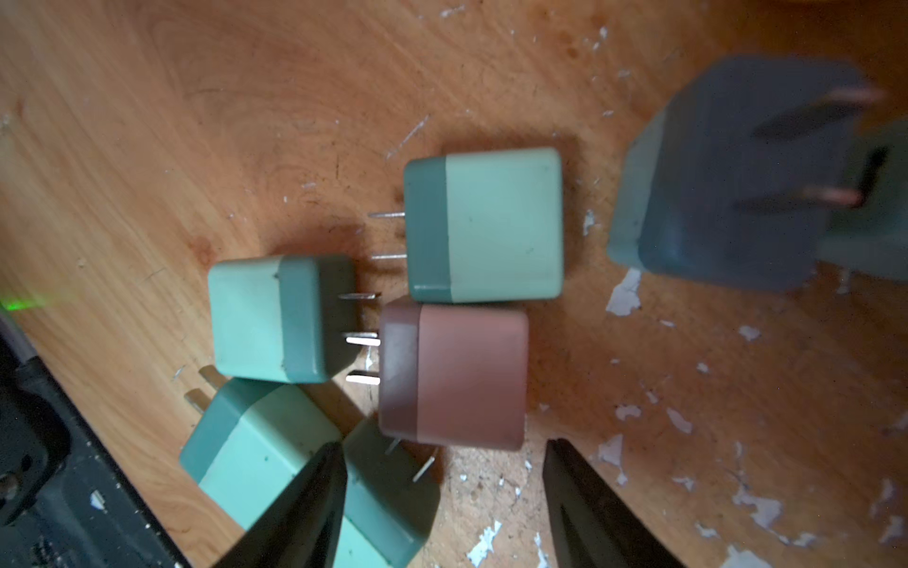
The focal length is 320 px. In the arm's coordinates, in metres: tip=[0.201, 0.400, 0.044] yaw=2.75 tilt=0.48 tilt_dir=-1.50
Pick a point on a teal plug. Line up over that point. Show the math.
Teal plug: pixel (484, 199)
Going straight down, the gripper lands at: (447, 454)
Error right in the picture: about 0.011 m
Error up in the picture: about 0.071 m
Picture right, in the arm's axes = (cos(yaw), sin(yaw)) = (cos(2.75), sin(2.75)) = (-0.924, 0.382)
Picture up, in the arm's axes = (-sin(yaw), cos(yaw)) = (-0.382, -0.924)
Move = error right * picture right + error up * picture up = 0.011 * (-0.924, 0.382) + 0.071 * (-0.382, -0.924) = (-0.037, -0.061) m
New position = tip + move = (0.201, 0.400) + (-0.037, -0.061) = (0.164, 0.339) m
Distance to move = sqrt((-0.037)^2 + (-0.061)^2) = 0.071 m
Lined up before moving (within 0.02 m)? 0.071 >= 0.02, so no
